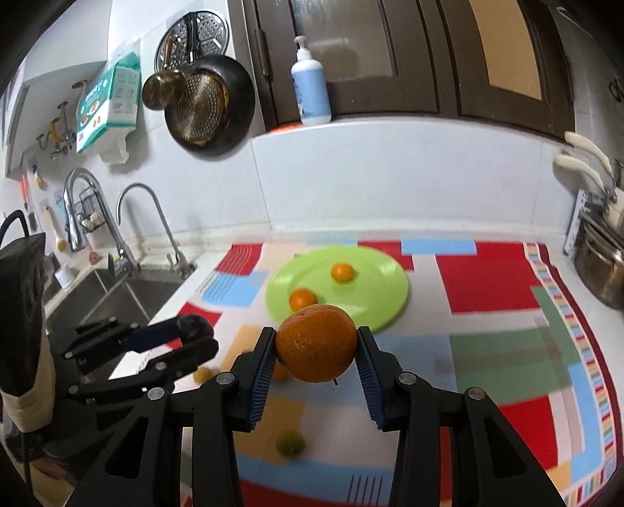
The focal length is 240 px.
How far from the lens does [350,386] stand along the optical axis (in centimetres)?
23.9

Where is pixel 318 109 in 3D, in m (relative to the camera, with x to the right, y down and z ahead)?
(0.005, -0.281, 0.359)

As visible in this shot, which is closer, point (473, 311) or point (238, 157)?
point (473, 311)

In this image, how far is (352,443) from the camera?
0.605 ft

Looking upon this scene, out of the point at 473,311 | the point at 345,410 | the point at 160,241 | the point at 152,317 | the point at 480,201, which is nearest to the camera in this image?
the point at 345,410

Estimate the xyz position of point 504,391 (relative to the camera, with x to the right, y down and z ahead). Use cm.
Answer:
(21.4, 13.9, 18.1)

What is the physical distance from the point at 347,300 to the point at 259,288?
0.16 metres

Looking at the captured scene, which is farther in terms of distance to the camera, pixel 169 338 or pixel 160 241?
pixel 160 241

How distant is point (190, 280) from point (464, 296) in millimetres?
529

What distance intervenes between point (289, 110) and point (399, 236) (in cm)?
34.0

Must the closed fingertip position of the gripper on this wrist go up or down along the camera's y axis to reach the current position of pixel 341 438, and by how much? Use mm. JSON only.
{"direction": "down", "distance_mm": 129}

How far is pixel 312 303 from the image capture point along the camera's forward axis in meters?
0.32

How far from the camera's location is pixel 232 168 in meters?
0.45

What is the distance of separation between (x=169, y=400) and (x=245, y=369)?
32 millimetres

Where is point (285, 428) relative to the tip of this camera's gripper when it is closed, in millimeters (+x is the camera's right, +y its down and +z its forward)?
(-32, 128, 78)

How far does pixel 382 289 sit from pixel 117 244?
2.392 feet

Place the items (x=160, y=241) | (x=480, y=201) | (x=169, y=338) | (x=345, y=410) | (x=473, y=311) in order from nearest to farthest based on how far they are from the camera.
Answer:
(x=169, y=338) → (x=345, y=410) → (x=473, y=311) → (x=480, y=201) → (x=160, y=241)

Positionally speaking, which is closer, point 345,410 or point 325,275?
point 345,410

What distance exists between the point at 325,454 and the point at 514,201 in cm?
52.3

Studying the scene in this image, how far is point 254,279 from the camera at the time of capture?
17.38 inches

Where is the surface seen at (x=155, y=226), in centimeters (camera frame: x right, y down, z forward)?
(-47.8, -12.6, 59.5)

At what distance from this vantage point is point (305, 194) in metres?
0.45

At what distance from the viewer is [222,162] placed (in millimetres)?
443

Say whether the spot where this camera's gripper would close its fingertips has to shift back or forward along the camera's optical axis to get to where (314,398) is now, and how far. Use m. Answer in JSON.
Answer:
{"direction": "forward", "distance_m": 0.104}

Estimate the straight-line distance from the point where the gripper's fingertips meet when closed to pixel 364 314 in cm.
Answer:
19.9

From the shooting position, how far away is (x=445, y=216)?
40.8 cm

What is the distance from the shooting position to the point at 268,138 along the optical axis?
0.40 m
